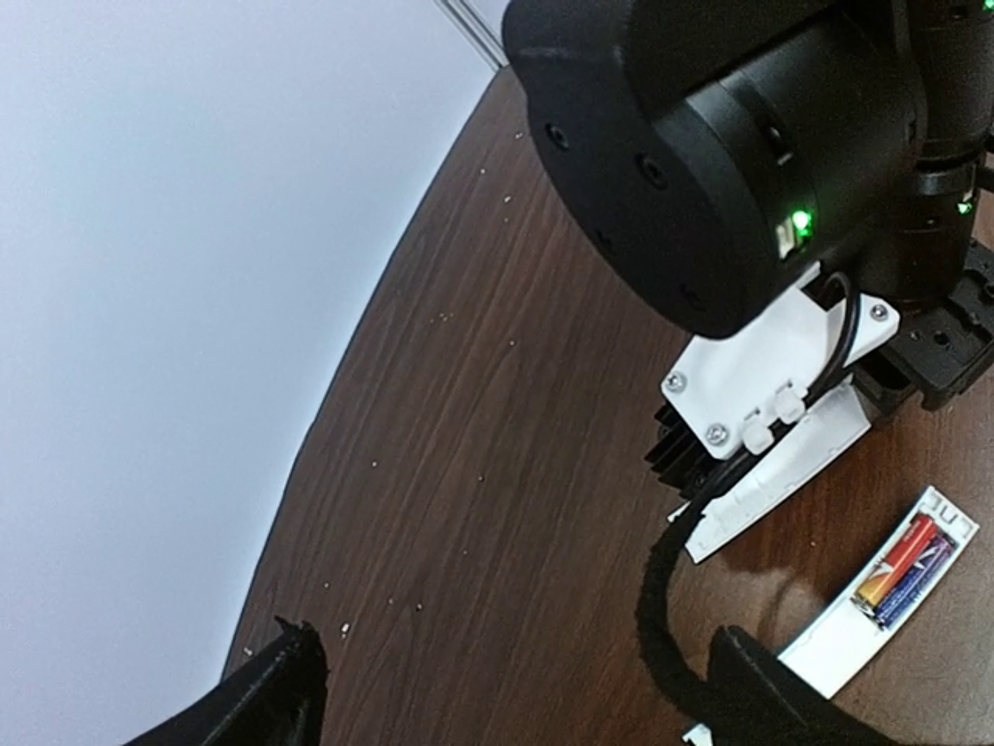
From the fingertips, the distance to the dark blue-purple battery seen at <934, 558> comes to 18.0 centimetres.
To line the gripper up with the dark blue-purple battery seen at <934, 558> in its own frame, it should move 16.8 centimetres to the right and 3.9 centimetres down.
